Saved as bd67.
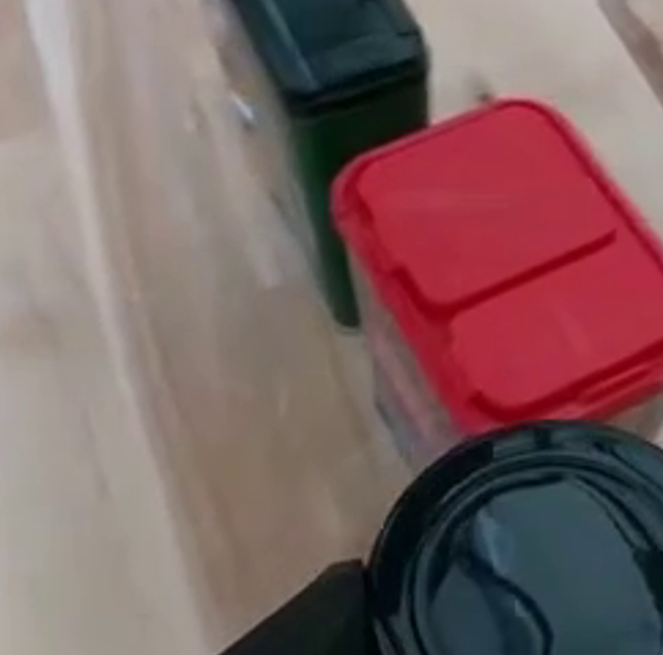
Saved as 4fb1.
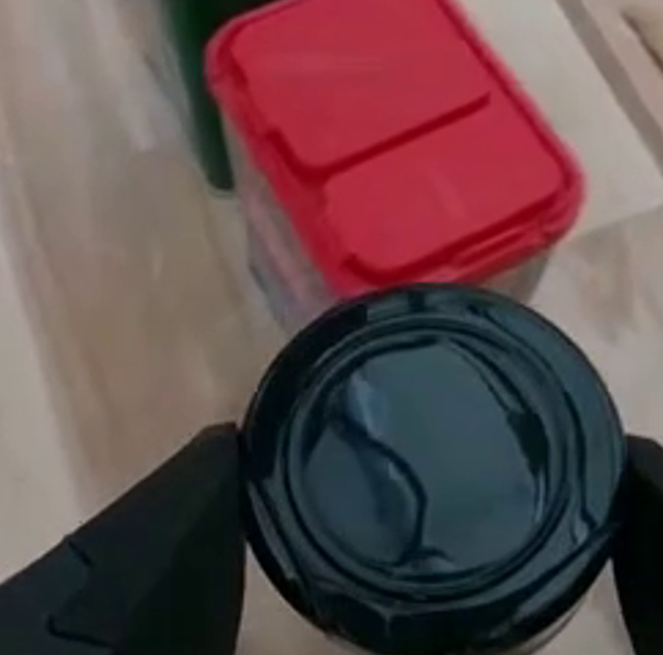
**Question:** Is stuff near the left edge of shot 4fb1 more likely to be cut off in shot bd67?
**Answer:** No.

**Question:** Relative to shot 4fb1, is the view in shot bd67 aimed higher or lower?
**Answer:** Higher.

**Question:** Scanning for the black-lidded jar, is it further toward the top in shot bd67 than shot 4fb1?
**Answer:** No.

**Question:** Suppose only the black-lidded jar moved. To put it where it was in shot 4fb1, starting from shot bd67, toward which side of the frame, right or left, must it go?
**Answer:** Left.

